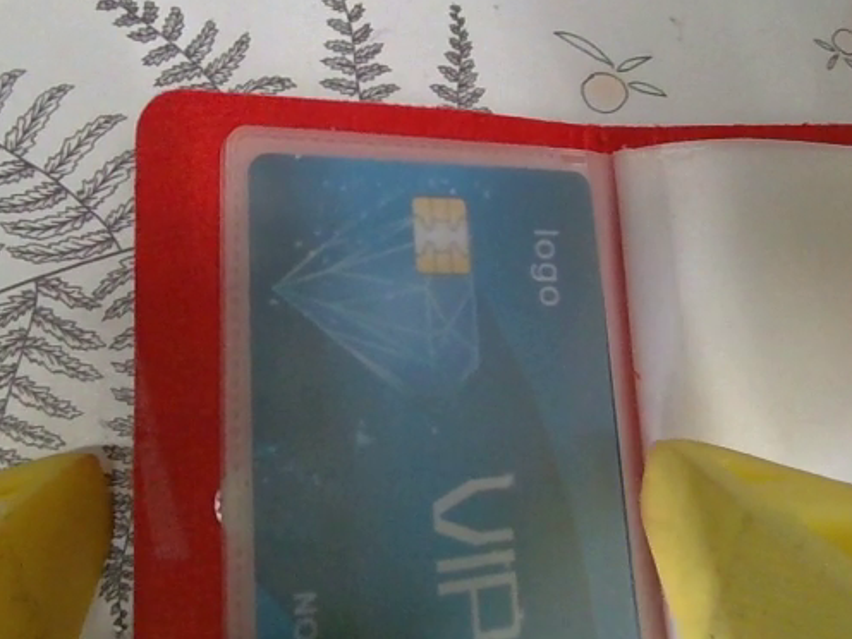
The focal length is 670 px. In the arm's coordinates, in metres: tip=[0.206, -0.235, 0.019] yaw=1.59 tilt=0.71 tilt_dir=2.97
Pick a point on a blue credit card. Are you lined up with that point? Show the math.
Blue credit card: at (432, 389)
Where the gripper would land, going straight down: (372, 479)
Gap right in the image ≈ 0.007 m
Gap up in the image ≈ 0.012 m
Image right, in the arm's axes = (cos(yaw), sin(yaw)) = (cos(1.59), sin(1.59)) = (-0.019, 1.000)
Image up, in the arm's axes = (-sin(yaw), cos(yaw)) = (-1.000, -0.019)
Move = gap right × image right + gap up × image up = 0.007 × (-0.019, 1.000) + 0.012 × (-1.000, -0.019) = (-0.012, 0.007) m
Target = tip + move = (0.206, -0.235) + (-0.012, 0.007) = (0.194, -0.228) m
Distance to move = √((-0.012)² + 0.007²) = 0.014 m
Lined up (within 0.02 m)? 0.014 < 0.02, so yes
